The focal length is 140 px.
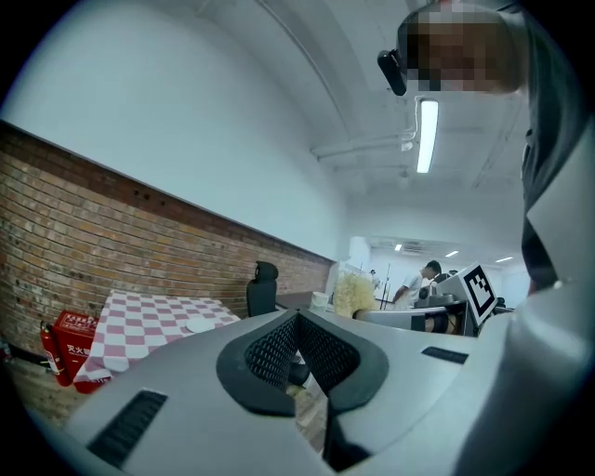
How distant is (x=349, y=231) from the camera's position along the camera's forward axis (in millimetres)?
3107

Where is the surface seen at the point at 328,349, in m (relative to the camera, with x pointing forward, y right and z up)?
(0.071, 0.020, -0.066)

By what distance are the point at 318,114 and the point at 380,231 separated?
246.3 centimetres

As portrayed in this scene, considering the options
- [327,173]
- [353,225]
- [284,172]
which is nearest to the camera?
[284,172]

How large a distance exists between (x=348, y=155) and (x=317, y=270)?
6.481 feet

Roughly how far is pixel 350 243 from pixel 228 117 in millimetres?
3026

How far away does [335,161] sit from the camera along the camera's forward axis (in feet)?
7.620

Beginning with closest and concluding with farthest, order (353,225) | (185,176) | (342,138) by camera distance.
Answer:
(185,176) < (342,138) < (353,225)

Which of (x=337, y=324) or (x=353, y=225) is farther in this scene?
(x=353, y=225)

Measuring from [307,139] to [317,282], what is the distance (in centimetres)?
241.7

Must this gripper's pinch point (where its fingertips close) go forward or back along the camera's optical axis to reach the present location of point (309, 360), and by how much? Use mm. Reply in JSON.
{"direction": "back", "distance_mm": 26}

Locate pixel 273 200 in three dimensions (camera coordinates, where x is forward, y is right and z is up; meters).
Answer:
(1.355, -0.220, 0.392)

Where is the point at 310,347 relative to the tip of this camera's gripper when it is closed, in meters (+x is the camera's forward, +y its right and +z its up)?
(-0.024, 0.003, -0.023)

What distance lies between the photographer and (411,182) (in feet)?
7.881

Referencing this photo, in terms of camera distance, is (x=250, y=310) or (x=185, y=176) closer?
(x=185, y=176)

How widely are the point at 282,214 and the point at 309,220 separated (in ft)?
1.816

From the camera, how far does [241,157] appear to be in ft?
3.305

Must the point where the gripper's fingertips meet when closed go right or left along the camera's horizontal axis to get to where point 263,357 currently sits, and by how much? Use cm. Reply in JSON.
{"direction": "left", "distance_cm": 2.7}

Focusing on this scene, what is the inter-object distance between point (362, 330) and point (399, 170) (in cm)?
280.7

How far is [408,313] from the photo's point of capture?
0.113 meters

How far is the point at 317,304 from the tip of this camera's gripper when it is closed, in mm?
1446

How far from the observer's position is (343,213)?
304.8 cm

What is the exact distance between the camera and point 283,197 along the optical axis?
145.7cm

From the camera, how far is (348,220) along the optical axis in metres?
3.170

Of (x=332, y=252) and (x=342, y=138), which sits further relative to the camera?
(x=332, y=252)

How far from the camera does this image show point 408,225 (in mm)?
2442

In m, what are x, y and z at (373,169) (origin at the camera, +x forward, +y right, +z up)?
(2.166, 1.376, 1.251)
